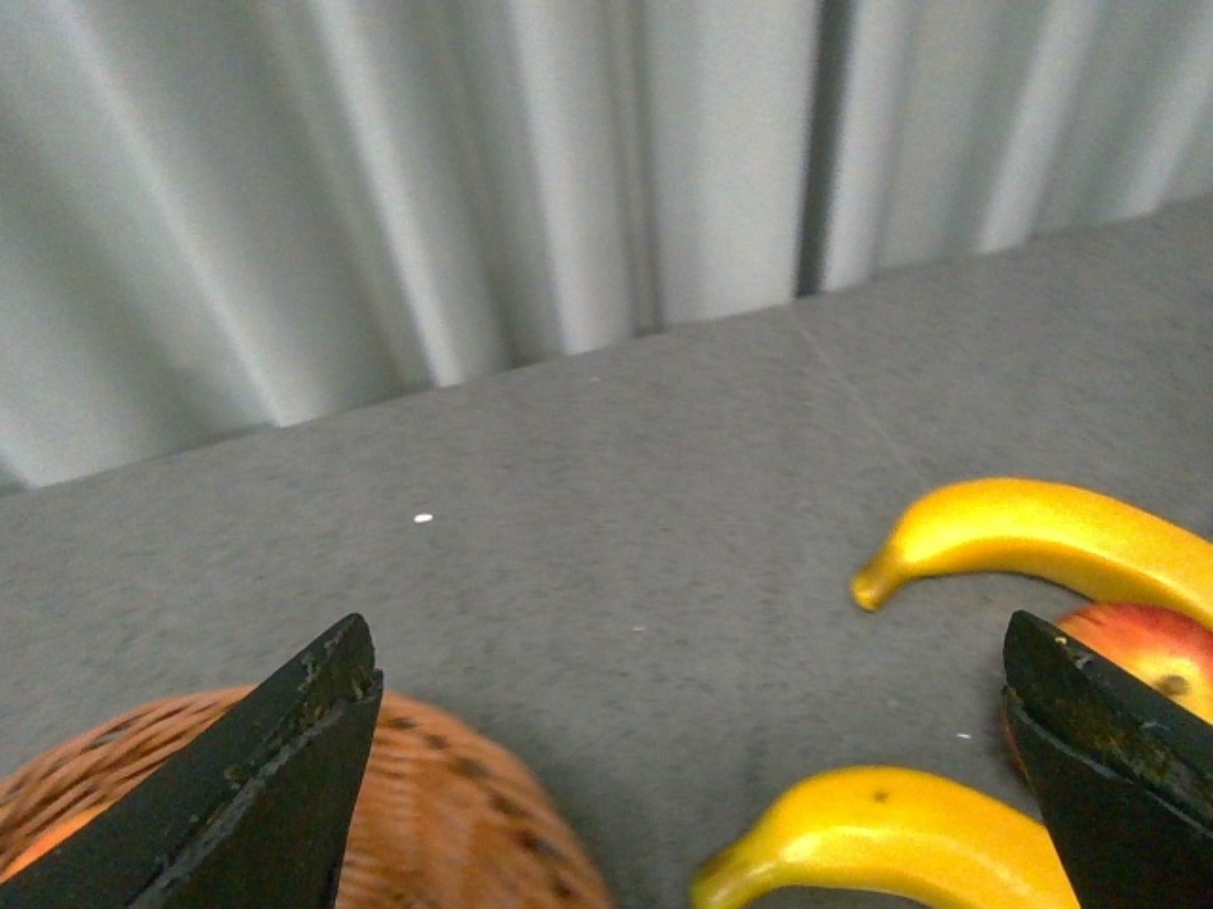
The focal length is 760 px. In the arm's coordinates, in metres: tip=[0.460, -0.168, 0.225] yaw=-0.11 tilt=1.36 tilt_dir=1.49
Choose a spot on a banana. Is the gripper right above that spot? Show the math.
Banana: pixel (889, 834)
Spot straight below the gripper: below the picture
Gap right in the picture ≈ 0.066 m
Gap up in the picture ≈ 0.038 m
Picture right, in the arm's axes = (cos(yaw), sin(yaw)) = (cos(-0.11), sin(-0.11)) = (0.994, -0.110)
Picture up, in the arm's axes = (-sin(yaw), cos(yaw)) = (0.110, 0.994)
Move = gap right · picture right + gap up · picture up = 0.066 · (0.994, -0.110) + 0.038 · (0.110, 0.994) = (0.070, 0.031) m
Goal = tip + move = (0.460, -0.168) + (0.070, 0.031) = (0.530, -0.137) m
Distance to move = √(0.070² + 0.031²) = 0.077 m
Lined up (within 0.02 m)? 0.077 ≥ 0.02, so no
